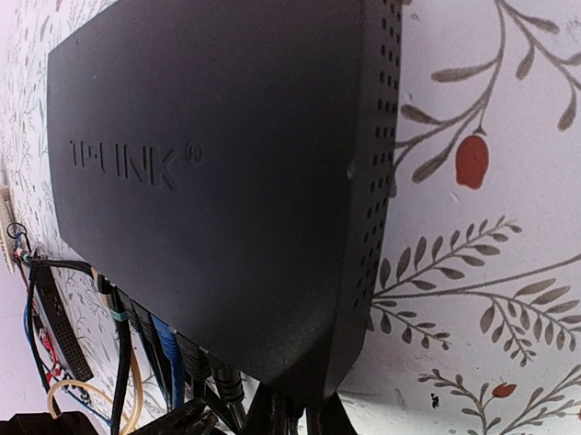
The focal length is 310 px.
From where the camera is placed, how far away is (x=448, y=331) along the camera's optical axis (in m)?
0.067

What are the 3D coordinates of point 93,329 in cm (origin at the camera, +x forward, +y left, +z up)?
(23.5, 18.0, -10.3)

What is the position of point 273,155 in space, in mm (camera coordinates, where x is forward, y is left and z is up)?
(52, 3, 10)

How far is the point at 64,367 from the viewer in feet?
1.129

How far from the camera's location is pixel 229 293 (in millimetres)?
66

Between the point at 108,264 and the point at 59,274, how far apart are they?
0.241m

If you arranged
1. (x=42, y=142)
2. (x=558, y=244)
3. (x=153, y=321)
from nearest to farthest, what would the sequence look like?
(x=558, y=244) < (x=153, y=321) < (x=42, y=142)

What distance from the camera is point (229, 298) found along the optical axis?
0.067 metres

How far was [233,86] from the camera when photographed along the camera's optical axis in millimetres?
52

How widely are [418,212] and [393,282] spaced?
0.019m

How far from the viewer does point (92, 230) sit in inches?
4.15

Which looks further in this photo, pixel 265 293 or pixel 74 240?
pixel 74 240

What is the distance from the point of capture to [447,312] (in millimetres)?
66

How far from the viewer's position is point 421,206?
65 mm

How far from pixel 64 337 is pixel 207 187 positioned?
0.378 m

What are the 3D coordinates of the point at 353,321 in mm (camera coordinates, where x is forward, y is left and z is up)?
(63, -13, -22)

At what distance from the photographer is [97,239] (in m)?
0.103

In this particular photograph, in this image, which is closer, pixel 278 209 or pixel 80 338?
pixel 278 209

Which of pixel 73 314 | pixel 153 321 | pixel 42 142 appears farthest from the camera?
pixel 73 314

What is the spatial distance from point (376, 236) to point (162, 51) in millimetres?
62

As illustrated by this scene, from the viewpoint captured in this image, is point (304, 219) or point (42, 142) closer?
point (304, 219)

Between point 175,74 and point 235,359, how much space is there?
0.068m

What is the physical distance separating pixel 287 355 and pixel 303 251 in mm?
25
